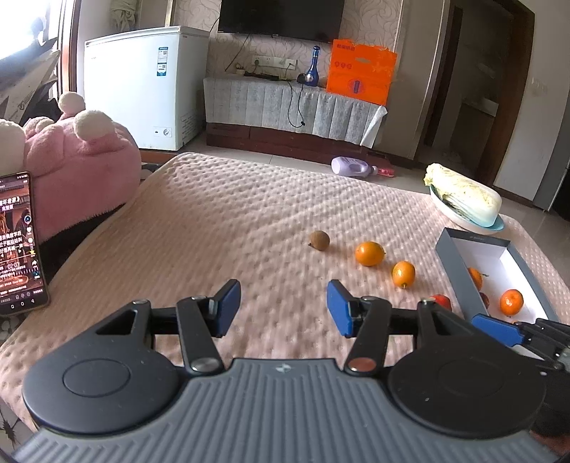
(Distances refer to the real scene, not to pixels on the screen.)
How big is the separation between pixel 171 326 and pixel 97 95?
205.0 cm

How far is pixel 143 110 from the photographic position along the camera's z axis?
1461 mm

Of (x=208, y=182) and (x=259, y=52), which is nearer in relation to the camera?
(x=208, y=182)

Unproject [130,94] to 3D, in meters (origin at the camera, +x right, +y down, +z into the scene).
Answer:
(-1.018, -0.855, 1.391)

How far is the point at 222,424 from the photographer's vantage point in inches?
1.61

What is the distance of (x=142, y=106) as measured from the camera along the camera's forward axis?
1.449 metres

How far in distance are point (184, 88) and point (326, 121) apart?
96.8 cm

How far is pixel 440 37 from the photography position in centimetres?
145.6

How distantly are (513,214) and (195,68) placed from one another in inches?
119.01

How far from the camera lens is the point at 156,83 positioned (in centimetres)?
136.1

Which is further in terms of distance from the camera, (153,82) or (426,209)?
(153,82)

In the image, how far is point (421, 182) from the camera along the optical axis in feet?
6.420

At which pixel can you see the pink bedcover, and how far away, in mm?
(228, 221), 371 mm

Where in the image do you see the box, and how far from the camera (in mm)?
(452, 260), 328 mm

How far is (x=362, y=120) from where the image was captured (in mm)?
1605

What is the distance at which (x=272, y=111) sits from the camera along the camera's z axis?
1.646 meters

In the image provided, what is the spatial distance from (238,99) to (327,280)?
5.342 ft

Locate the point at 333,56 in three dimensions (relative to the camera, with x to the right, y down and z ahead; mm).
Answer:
(306, -1037, 1402)

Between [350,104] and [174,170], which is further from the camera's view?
[350,104]
